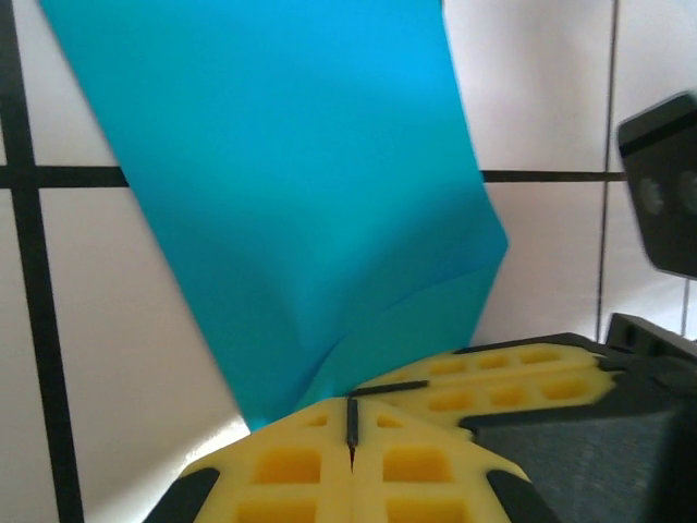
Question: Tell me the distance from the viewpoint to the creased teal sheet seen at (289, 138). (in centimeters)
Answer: 10.0 centimeters

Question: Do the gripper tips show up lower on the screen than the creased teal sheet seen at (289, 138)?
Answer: Yes

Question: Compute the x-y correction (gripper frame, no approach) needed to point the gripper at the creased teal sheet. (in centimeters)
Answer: Left: 1.5 centimeters; up: 5.4 centimeters

